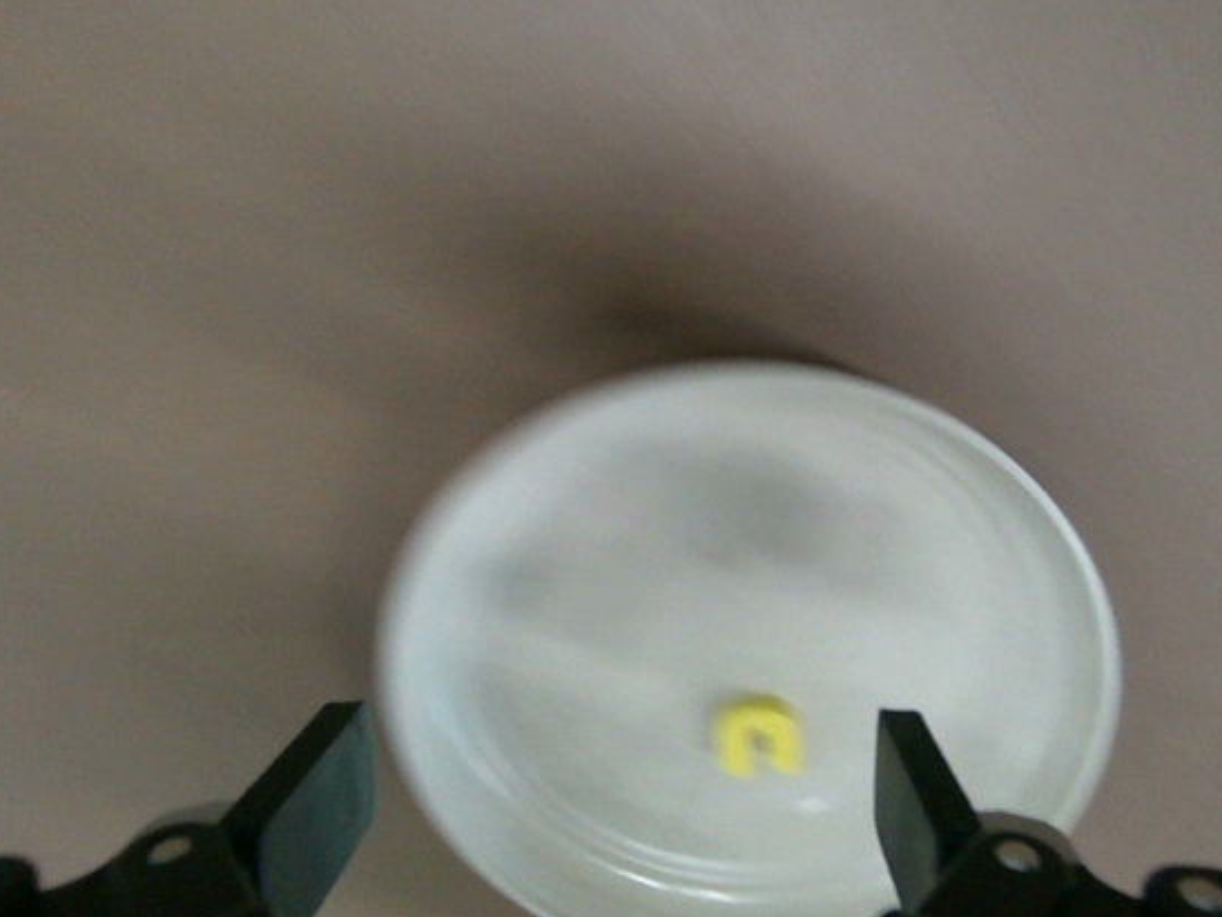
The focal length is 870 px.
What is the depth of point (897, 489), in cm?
23.5
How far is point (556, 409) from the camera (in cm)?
23.6
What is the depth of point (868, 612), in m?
0.250
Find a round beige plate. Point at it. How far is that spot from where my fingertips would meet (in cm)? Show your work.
Where the fingertips would meet: pixel (631, 726), depth ≈ 16.4 cm
Round beige plate: pixel (549, 541), depth ≈ 24.3 cm
Ahead = object depth − fingertip depth = 24.3 − 16.4 = 7.9 cm
Right of the fingertips ≈ -2.8 cm
Down from the fingertips ≈ -2.3 cm
Distance = √(ahead² + right² + down²) = √(7.9² + (-2.8)² + (-2.3)²) = 8.7 cm
